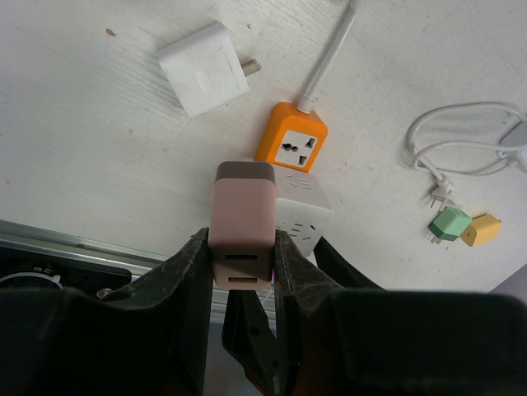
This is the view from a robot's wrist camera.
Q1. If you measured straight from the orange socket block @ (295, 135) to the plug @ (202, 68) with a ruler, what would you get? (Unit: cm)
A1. 10.4

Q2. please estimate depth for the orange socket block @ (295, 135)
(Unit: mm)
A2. 300

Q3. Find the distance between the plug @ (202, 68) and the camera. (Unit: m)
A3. 0.242

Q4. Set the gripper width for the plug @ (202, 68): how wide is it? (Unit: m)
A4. 0.054

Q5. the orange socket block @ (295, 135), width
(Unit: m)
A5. 0.056

